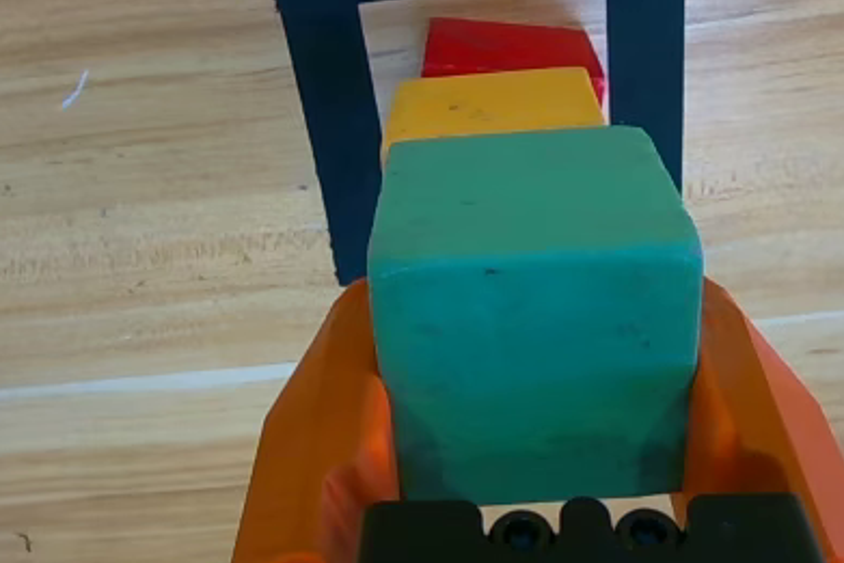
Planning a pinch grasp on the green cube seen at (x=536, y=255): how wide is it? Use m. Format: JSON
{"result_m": 0.042}
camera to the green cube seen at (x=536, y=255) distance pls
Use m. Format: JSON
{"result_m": 0.105}
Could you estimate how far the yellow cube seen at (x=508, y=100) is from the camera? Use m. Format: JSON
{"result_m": 0.159}
